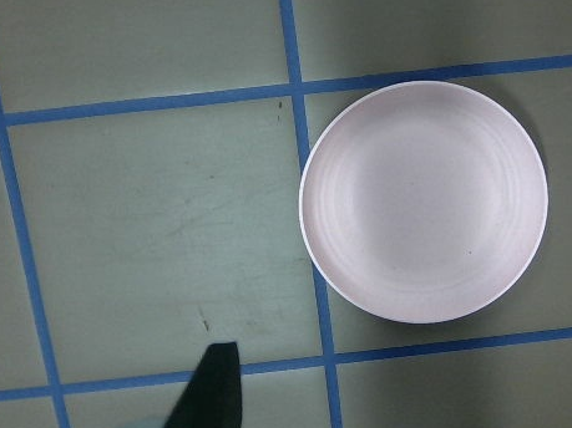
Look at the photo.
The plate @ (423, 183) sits 0.325 metres from the gripper's fingertips.
